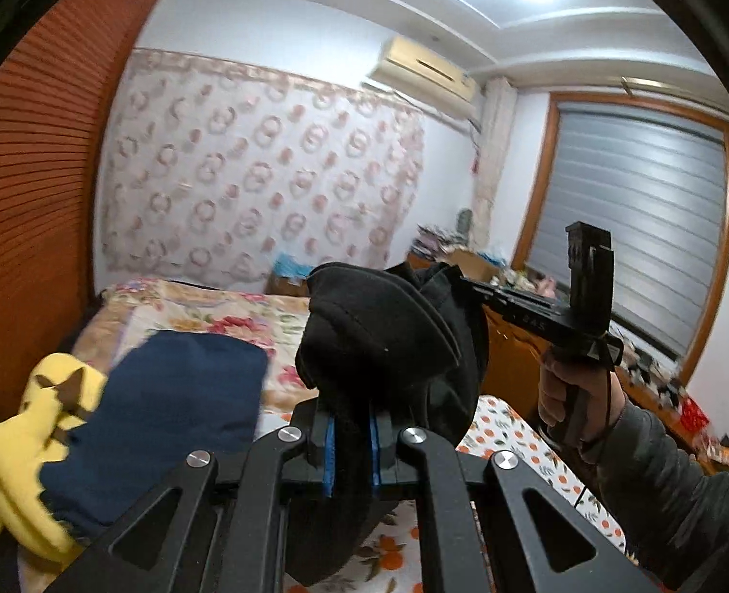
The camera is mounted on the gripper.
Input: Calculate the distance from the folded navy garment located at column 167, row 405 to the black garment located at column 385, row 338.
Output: 22.6 cm
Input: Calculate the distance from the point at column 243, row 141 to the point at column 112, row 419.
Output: 200.4 cm
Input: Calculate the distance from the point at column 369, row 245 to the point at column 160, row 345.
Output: 206.9 cm
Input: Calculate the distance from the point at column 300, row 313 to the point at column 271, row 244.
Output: 90.7 cm
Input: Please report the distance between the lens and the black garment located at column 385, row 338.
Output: 10.0 cm
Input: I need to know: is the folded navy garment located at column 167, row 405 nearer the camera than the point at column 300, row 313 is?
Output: yes
